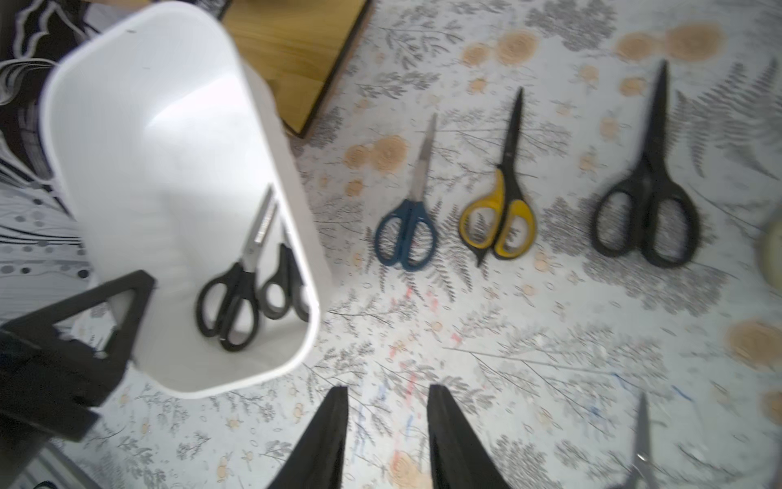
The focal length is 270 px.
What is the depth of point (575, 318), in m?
0.231
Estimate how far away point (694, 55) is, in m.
0.243
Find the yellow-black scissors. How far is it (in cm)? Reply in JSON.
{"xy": [506, 202], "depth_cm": 25.7}
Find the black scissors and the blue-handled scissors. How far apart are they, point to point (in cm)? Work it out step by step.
Black scissors: pixel (650, 187), depth ≈ 22.8 cm
Blue-handled scissors: pixel (411, 214), depth ≈ 29.0 cm
Gap in the image plane ≈ 19.5 cm
Depth gap = 29.0 - 22.8 = 6.2 cm
Straight-line distance = sqrt(gap in the image plane^2 + depth gap^2) = sqrt(19.5^2 + 6.2^2) = 20.5 cm
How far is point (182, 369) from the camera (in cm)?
22.3
